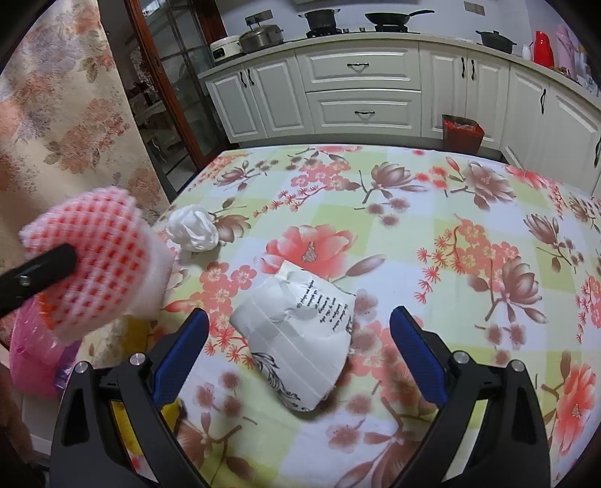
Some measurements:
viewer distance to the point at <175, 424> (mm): 118
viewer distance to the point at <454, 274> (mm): 148
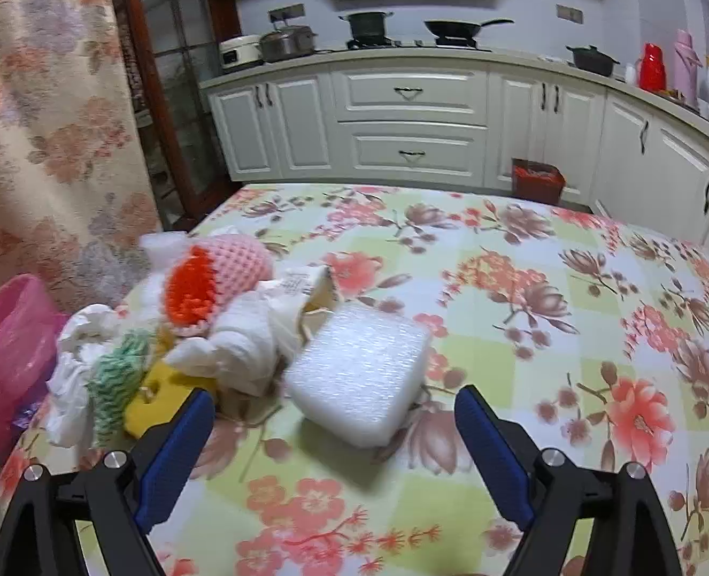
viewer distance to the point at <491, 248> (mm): 321
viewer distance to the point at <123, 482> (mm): 56
